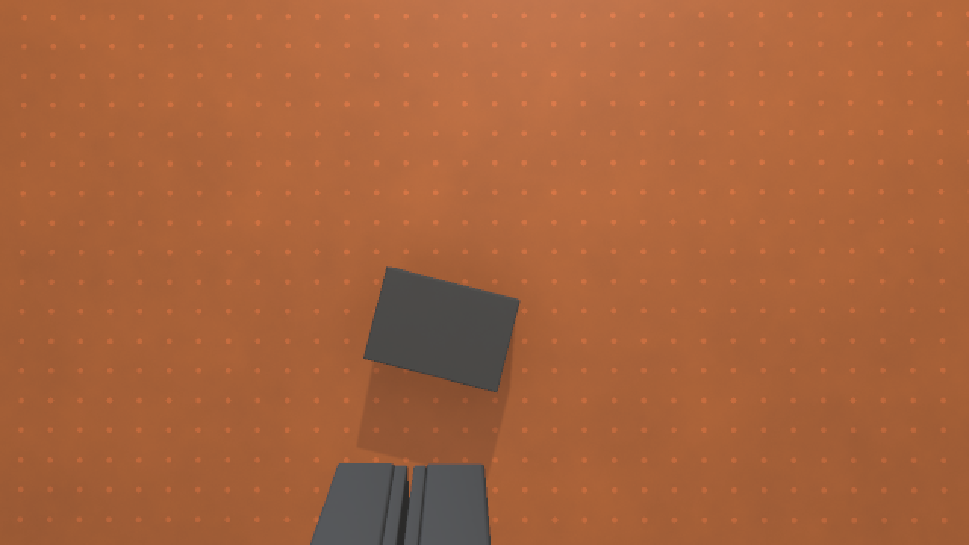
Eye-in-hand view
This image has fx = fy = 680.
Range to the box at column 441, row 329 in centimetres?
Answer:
39.5
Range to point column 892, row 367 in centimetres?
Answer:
43.8
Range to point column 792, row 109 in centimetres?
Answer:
44.0
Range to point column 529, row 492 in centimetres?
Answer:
43.8
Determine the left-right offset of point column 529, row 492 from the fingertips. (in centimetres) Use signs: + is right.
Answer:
4.0
